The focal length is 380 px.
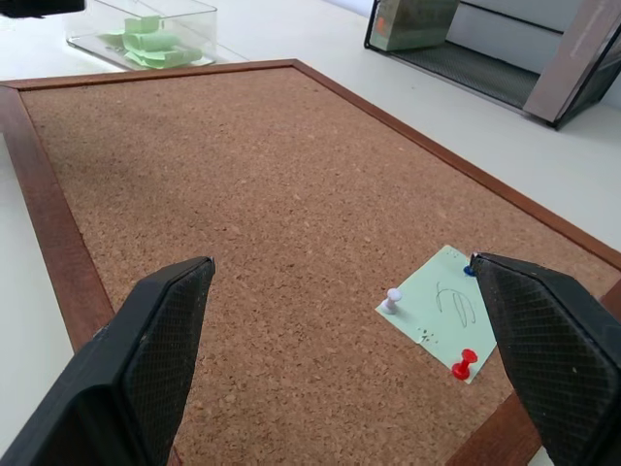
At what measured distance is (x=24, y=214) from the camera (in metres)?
0.20

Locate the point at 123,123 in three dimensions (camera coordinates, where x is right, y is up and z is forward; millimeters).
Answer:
(-129, 78, 272)

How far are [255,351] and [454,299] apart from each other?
3.98 inches

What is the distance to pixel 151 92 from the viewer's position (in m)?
0.32

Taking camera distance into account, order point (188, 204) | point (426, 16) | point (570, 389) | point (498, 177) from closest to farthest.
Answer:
1. point (570, 389)
2. point (188, 204)
3. point (498, 177)
4. point (426, 16)

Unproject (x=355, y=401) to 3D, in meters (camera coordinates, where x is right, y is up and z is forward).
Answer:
(0.019, -0.063, 0.142)

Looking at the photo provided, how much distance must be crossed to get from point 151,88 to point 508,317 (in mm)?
329

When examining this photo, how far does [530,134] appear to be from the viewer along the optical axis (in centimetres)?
40.4

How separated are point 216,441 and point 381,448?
5.6cm

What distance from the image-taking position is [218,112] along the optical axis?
30.7 centimetres

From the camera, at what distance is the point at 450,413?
14.4 centimetres

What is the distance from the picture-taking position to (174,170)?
0.777 ft

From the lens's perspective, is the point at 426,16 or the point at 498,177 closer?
the point at 498,177

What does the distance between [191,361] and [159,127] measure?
23.1 cm

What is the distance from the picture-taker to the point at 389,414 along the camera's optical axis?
14.0cm

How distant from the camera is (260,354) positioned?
15.1 cm

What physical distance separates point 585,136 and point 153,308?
0.51 m

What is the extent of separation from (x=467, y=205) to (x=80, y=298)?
231 mm

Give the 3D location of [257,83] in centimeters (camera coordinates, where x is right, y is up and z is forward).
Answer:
(-4.5, 14.3, 36.6)

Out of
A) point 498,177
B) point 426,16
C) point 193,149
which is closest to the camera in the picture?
point 193,149

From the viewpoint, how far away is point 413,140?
0.32 m

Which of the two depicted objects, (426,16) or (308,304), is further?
(426,16)

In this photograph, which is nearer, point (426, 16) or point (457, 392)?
point (457, 392)
